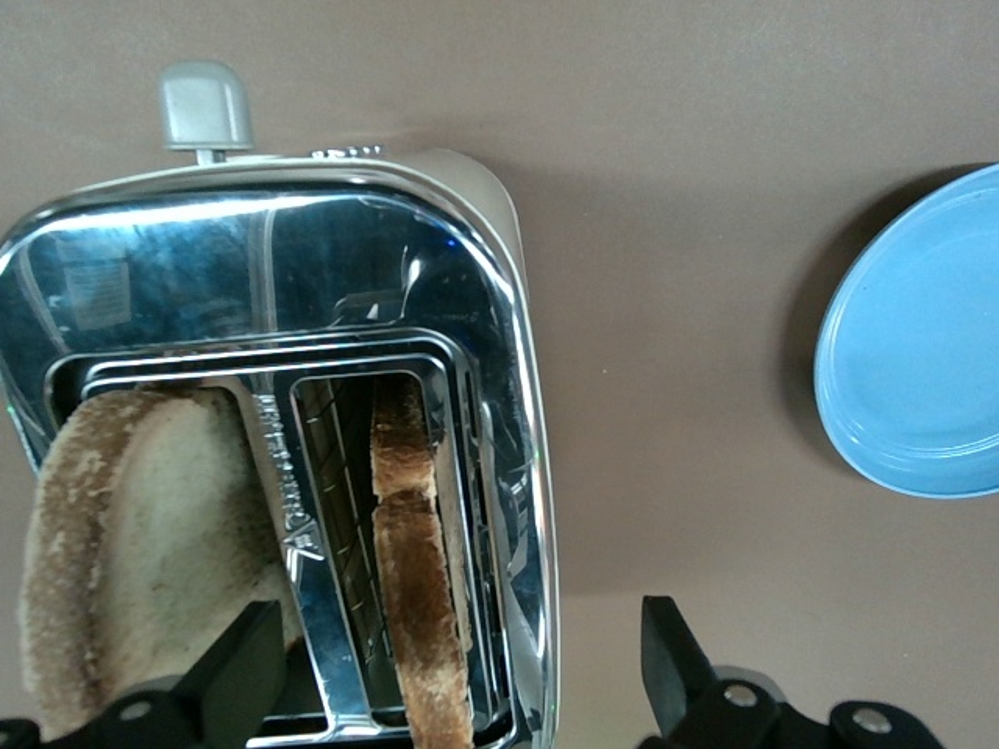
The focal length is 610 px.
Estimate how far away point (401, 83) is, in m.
0.302
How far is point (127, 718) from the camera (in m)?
0.101
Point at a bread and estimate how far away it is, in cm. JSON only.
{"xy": [150, 534], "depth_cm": 15.1}
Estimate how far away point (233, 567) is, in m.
0.184
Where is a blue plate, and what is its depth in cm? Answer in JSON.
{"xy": [907, 358], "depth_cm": 35.2}
